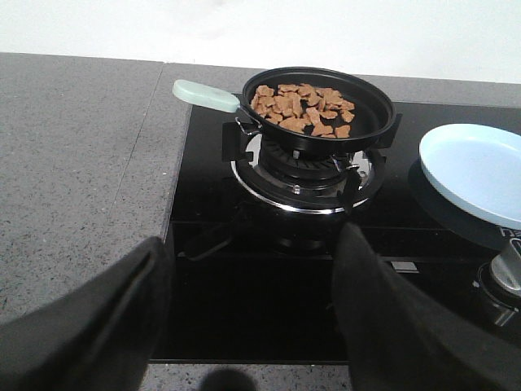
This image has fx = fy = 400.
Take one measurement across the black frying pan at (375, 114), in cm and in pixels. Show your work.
Physical size ≈ 21.7 cm
Edge pixels: (175, 82), (392, 126)
Size in the image = √((392 − 175)² + (126 − 82)²) = 221 px
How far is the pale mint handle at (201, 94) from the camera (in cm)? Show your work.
Physical size ≈ 6.3 cm
Edge pixels: (172, 87), (239, 105)
Size in the image = √((239 − 172)² + (105 − 87)²) = 69 px
Depth = focal length × physical size / size in the image = 400 × 6.3 / 69 = 36.5 cm
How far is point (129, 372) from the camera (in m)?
0.090
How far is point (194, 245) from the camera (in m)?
0.376
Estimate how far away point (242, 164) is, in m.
0.450
